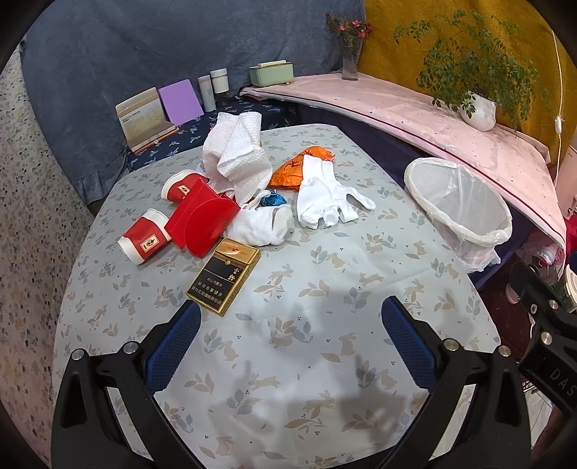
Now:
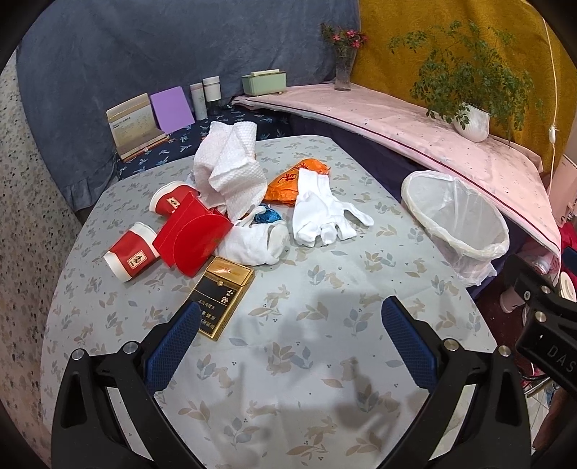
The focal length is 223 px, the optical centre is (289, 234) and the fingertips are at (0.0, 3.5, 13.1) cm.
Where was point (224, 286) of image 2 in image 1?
[231, 265]
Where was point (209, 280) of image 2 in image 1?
[217, 260]
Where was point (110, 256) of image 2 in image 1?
[124, 241]
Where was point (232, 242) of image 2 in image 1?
[239, 224]
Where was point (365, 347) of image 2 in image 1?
[364, 324]
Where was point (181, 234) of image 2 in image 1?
[192, 217]
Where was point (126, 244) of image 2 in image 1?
[139, 229]
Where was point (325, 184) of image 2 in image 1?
[329, 170]
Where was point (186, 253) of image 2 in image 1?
[197, 235]
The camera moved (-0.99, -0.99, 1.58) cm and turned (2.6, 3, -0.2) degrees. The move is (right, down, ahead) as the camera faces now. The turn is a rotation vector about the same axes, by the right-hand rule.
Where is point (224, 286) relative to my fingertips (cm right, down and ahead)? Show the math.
In image 1: (231, 265)
Lens distortion: too large to triangulate
Estimated depth ≈ 23.9 cm
Right of the camera ≈ -7.3 cm
Down from the camera ≈ 5.9 cm
Offset = (right, down, depth) - fingertips = (-7.3, 5.9, 23.9) - (0.0, 3.5, 13.1) = (-7.3, 2.4, 10.8) cm
Is that point where the fingertips would close? no
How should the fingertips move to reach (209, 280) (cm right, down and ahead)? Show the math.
In image 1: (217, 260)
Lens distortion: too large to triangulate
Estimated depth ≈ 24.5 cm
Right of the camera ≈ -9.4 cm
Down from the camera ≈ 5.4 cm
Offset = (right, down, depth) - fingertips = (-9.4, 5.4, 24.5) - (0.0, 3.5, 13.1) = (-9.4, 1.9, 11.4) cm
Is that point where the fingertips would close? no
